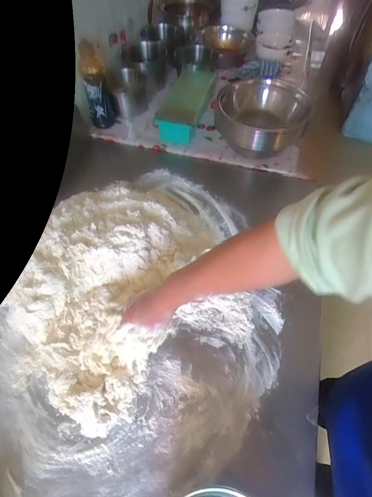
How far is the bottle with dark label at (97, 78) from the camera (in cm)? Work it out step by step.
Opposite edges: (84, 39), (107, 128)
Real span ≈ 26.3 cm
Apparent span = √((107 - 84)² + (128 - 39)²) = 92 px
Focal length ≈ 290 px
Depth = focal length · real span / apparent span = 290 · 26.3 / 92 = 82.9 cm
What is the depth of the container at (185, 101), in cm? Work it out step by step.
Opposite edges: (202, 69), (166, 145)
Real span ≈ 25.6 cm
Apparent span = √((202 - 166)² + (145 - 69)²) = 84 px
Depth = focal length · real span / apparent span = 290 · 25.6 / 84 = 88.4 cm
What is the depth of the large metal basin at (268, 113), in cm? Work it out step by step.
Opposite edges: (213, 116), (310, 116)
Real span ≈ 26.4 cm
Apparent span = 310 - 213 = 97 px
Depth = focal length · real span / apparent span = 290 · 26.4 / 97 = 78.9 cm
